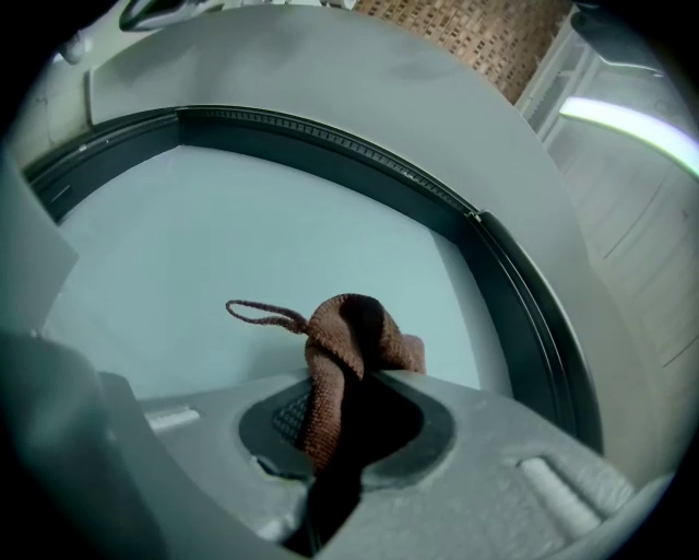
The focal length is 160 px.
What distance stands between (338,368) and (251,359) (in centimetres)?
5.9

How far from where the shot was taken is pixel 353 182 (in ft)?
1.00

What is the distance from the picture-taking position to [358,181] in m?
0.30

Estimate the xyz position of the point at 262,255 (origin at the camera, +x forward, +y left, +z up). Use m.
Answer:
(0.141, 0.082, 0.023)

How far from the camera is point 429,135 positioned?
279mm

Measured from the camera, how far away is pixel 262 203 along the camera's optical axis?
0.610ft

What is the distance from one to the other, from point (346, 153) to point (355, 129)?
0.322ft

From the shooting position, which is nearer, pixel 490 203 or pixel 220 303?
pixel 220 303

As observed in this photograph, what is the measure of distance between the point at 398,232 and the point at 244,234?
0.23m

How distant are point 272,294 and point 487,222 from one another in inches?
16.96

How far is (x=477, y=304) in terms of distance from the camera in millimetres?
244

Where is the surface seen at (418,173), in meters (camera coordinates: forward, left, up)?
(0.274, -0.132, 0.207)

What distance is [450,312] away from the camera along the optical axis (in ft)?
0.65

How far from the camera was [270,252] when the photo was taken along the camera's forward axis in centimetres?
14.7

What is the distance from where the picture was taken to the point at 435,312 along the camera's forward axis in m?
0.19

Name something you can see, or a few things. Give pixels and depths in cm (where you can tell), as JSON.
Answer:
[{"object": "cloth", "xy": [351, 339], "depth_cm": 9.7}, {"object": "glass", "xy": [220, 251]}]

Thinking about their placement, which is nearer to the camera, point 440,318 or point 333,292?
point 333,292

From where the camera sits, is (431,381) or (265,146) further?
(265,146)
